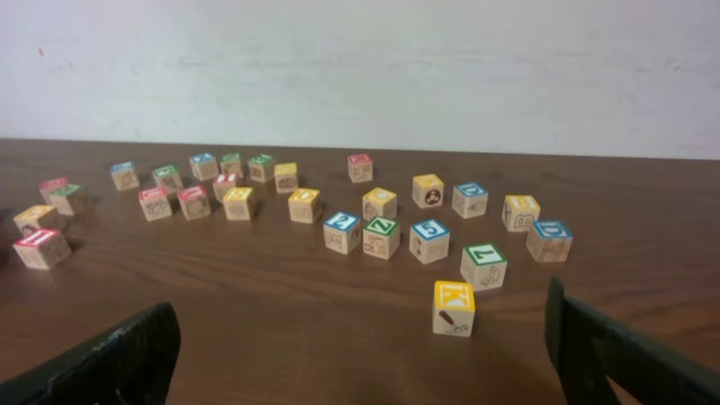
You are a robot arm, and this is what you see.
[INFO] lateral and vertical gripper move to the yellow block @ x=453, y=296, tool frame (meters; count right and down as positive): 0.077, 0.120
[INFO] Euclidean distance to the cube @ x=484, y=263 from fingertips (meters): 0.257
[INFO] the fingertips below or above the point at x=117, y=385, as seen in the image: above
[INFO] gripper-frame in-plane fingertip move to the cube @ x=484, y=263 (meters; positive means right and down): 0.113, 0.114
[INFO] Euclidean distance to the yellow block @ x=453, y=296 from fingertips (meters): 0.216
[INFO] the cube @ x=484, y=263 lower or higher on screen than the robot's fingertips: higher
